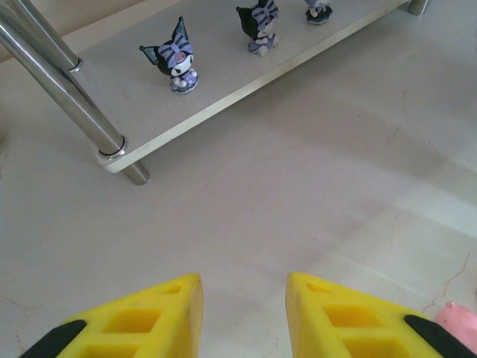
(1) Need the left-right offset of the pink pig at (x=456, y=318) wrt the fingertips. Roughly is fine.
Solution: Right by 163 millimetres
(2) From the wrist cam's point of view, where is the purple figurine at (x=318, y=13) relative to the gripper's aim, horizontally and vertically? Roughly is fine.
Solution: Right by 87 millimetres and up by 98 millimetres
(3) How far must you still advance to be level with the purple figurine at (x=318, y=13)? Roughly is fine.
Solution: Approximately 311 millimetres
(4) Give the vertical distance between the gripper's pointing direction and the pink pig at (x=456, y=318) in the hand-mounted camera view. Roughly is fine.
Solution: Down by 119 millimetres
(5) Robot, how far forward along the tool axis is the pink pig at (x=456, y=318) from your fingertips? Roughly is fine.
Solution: Approximately 85 millimetres
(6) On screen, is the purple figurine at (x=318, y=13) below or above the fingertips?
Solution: Above
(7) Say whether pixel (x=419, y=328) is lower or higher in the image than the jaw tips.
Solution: Lower
